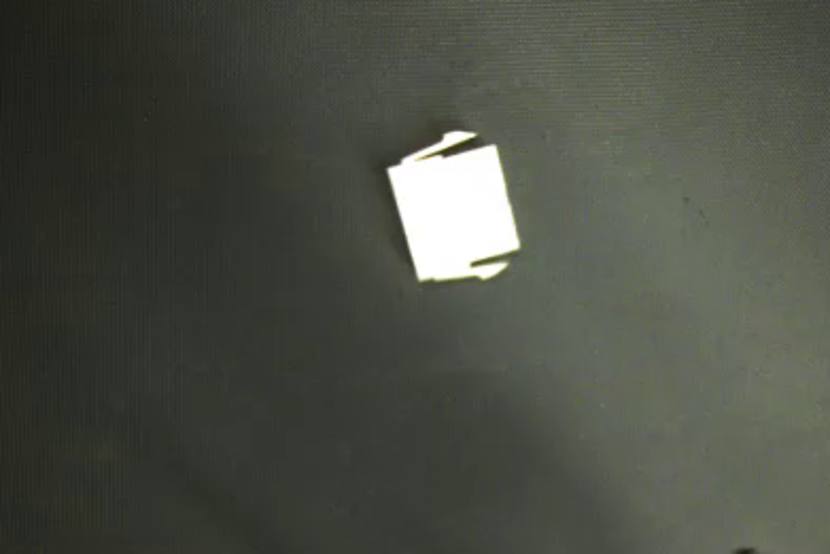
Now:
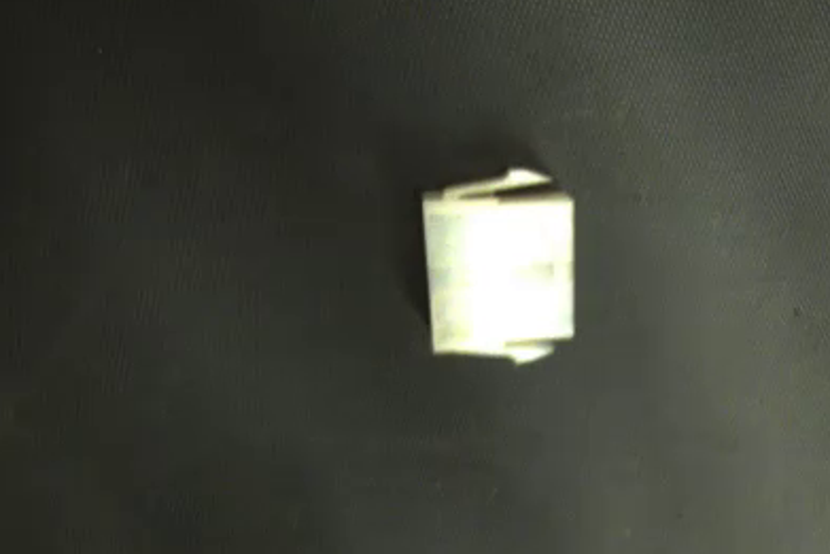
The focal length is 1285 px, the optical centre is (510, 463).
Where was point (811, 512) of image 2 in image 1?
[743, 359]
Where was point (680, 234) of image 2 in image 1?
[583, 160]
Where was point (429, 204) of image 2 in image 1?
[392, 173]
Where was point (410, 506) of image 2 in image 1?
[430, 415]
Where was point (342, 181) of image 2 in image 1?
[326, 173]
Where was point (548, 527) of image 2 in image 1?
[540, 412]
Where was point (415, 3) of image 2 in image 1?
[350, 32]
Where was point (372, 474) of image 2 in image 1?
[396, 395]
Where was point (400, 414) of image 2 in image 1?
[406, 344]
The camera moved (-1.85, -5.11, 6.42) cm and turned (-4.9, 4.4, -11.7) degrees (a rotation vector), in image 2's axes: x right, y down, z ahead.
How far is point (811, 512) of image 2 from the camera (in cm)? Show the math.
Match in image 1: (743, 359)
Lens distortion: small
With the camera's turn undone = (743, 359) rotated by (4.9, -4.4, 11.7) degrees = (672, 289)
Shift in y = 289 - 512 = -223 px
Pixels from centre = 289 - 463 = -174 px
Depth = (focal length * move down - pixels from centre * move ahead) / shift = (1285 * (-5.11) - (-174) * 6.42) / (-223) = (-6566.35 - (-1117.08)) / (-223) = -5449.27 / (-223) = 24.4 cm
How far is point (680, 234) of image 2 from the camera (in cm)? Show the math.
Match in image 1: (583, 160)
Lens distortion: small
With the camera's turn undone = (583, 160) rotated by (4.9, -4.4, 11.7) degrees = (558, 55)
Shift in y = 55 - 234 = -179 px
Pixels from centre = 55 - 463 = -408 px
Depth = (focal length * move down - pixels from centre * move ahead) / shift = (1285 * (-5.11) - (-408) * 6.42) / (-179) = (-6566.35 - (-2619.36)) / (-179) = -3946.99 / (-179) = 22.1 cm
